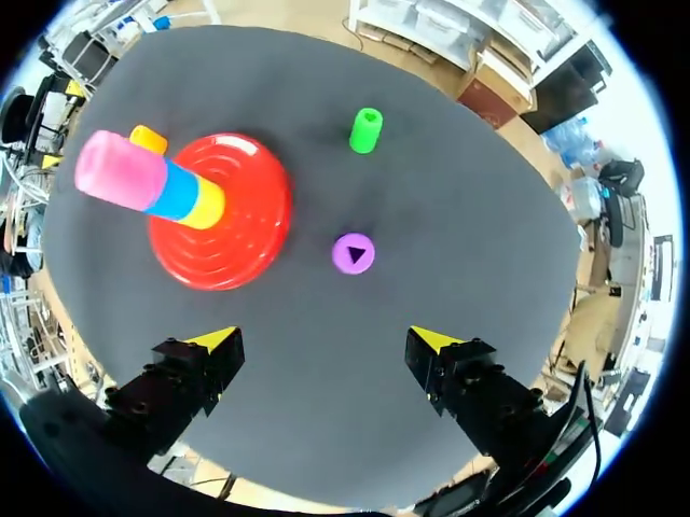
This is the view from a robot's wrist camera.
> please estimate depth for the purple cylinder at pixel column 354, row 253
7.0 inches
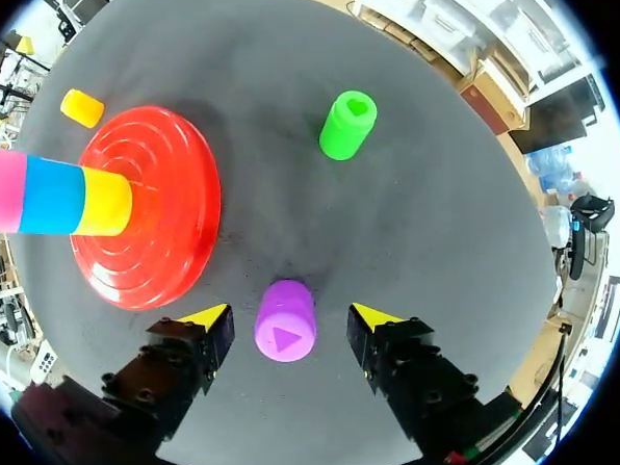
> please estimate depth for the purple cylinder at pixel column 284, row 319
3.9 inches
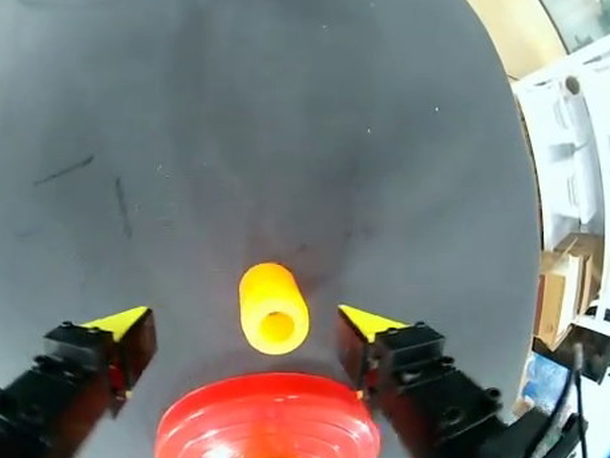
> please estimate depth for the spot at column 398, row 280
6.3 inches
